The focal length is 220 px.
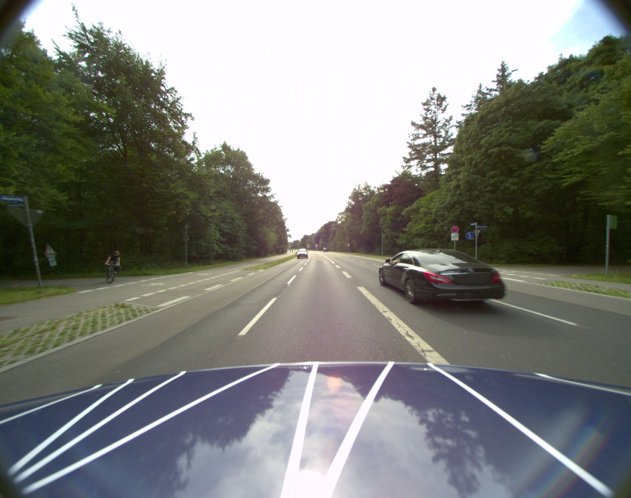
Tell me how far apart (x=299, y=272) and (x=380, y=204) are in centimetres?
3381

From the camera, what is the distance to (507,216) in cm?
1784

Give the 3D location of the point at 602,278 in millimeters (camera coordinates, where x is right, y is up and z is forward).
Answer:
(13822, -1318, 10706)

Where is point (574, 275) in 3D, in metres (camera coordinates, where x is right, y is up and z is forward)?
(14.71, -1.36, 12.67)

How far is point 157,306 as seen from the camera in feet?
23.5

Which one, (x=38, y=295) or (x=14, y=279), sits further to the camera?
(x=14, y=279)

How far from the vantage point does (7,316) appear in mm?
6127

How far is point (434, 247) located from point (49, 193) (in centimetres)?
3064

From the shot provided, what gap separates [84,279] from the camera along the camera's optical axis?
14143 mm

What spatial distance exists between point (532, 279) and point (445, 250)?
23.0 meters

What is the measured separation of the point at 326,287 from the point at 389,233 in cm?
2857

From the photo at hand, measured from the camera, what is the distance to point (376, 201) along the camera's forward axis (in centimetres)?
4450

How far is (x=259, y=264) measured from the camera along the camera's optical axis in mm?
25643

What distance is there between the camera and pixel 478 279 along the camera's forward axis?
3835 millimetres

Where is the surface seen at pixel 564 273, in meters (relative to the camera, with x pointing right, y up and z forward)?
(14.91, -1.33, 13.32)

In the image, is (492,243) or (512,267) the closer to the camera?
(512,267)

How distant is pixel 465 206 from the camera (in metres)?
22.6

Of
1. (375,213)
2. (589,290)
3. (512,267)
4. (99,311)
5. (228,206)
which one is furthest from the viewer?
(375,213)

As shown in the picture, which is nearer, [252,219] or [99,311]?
[99,311]

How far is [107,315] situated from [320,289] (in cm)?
659

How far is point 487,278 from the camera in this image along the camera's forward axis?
3793 millimetres

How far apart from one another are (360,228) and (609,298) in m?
50.7

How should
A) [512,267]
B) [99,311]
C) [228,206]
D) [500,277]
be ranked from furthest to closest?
[228,206], [99,311], [512,267], [500,277]
